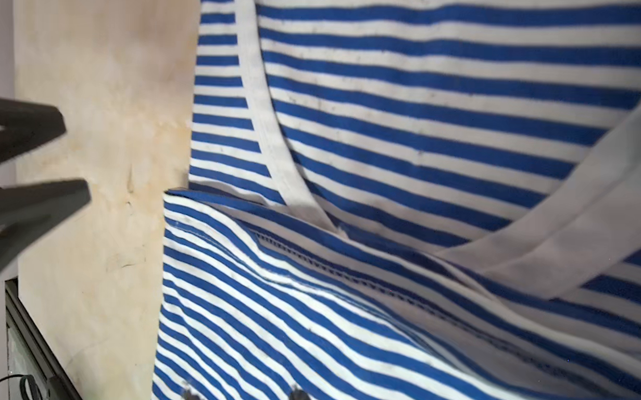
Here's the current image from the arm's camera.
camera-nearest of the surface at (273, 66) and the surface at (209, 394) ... The surface at (273, 66)
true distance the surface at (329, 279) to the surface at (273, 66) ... 3.7 inches
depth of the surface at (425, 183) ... 5.4 inches
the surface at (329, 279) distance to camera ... 6.0 inches
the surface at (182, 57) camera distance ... 7.9 inches
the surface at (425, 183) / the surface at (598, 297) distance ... 2.1 inches
